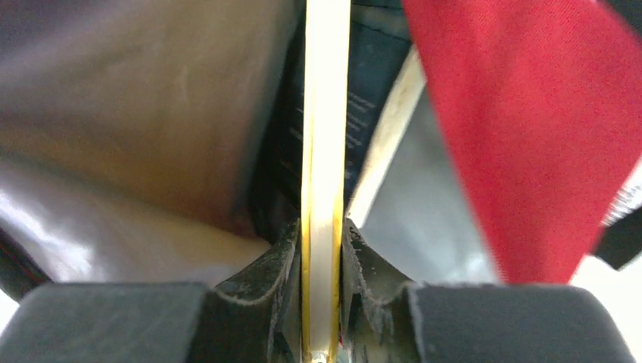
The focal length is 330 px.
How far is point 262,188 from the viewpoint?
1.136ft

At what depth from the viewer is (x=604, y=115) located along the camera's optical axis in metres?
0.193

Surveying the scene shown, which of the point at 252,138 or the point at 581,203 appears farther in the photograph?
the point at 252,138

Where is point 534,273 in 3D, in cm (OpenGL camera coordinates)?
(14.9, -6.2, -22.9)

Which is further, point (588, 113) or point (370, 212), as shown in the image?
point (370, 212)

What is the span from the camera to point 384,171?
303 millimetres

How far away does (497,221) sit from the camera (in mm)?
244

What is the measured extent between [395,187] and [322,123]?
21.1cm

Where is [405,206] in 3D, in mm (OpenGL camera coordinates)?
(74, -20, -300)

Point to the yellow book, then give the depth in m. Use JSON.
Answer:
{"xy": [325, 137], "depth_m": 0.103}

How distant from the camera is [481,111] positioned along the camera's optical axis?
242mm

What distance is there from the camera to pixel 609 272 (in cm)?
19.9

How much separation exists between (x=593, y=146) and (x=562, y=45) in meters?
0.066

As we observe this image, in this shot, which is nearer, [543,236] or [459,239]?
[543,236]

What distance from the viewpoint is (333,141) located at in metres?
0.104

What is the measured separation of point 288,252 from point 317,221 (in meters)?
0.014

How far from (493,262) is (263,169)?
22.9 centimetres

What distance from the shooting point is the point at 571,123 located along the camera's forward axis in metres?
0.204
